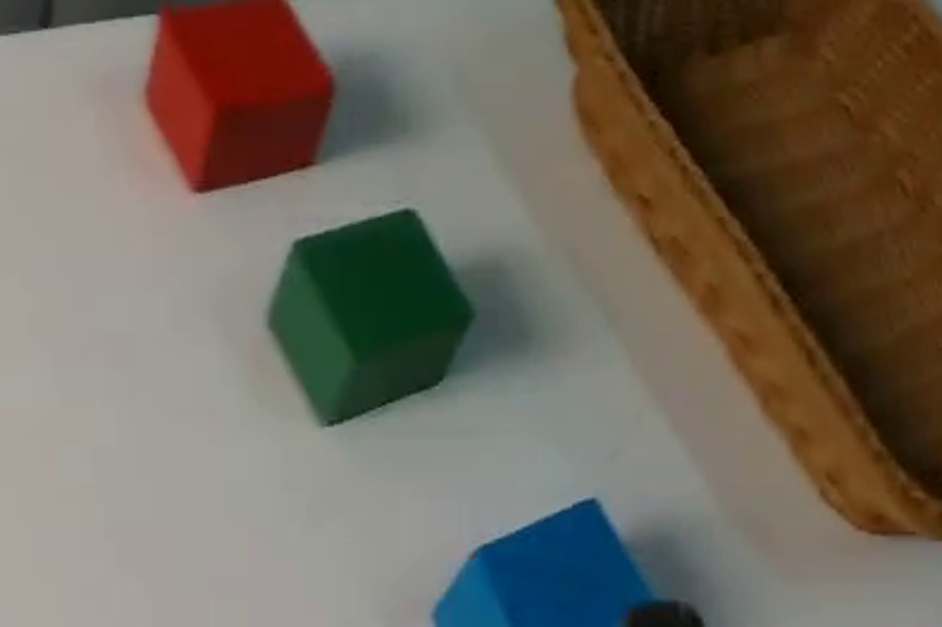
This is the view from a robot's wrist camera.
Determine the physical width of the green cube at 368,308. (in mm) I'd estimate 64 millimetres.
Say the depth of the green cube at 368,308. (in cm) Roughly 49.7 centimetres.
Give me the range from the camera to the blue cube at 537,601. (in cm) Close to 45.3 centimetres.
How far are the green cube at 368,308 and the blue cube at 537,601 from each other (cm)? Best guess: 11.7 centimetres.
